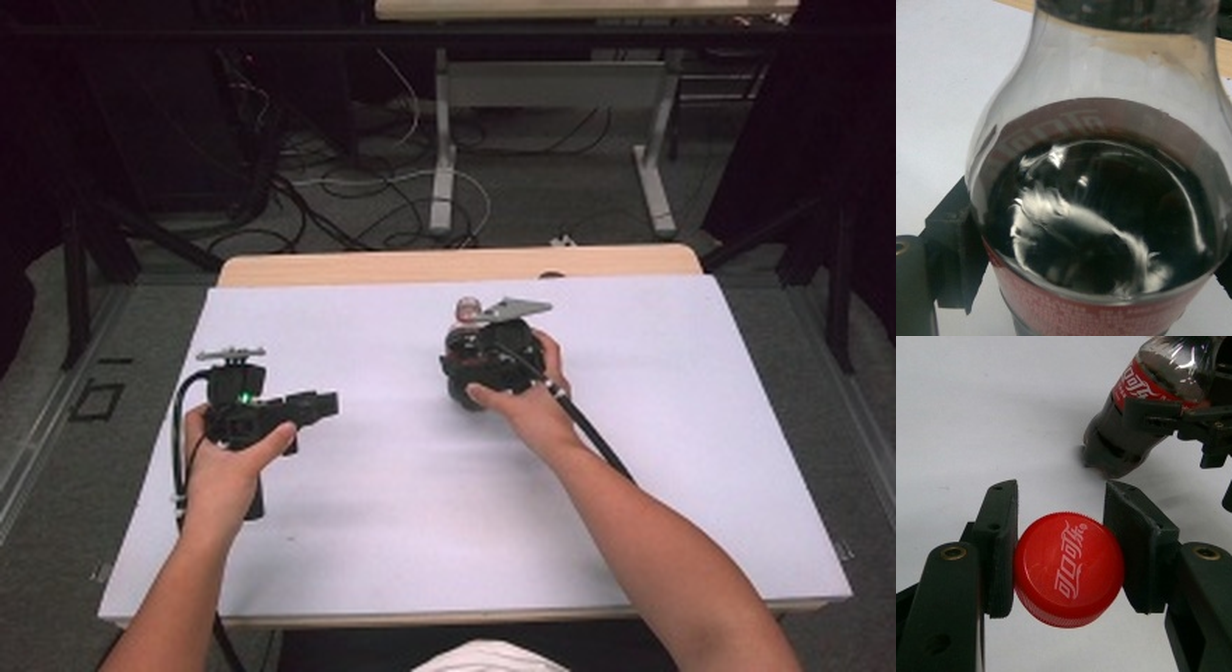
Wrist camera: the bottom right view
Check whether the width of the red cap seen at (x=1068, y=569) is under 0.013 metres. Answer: no
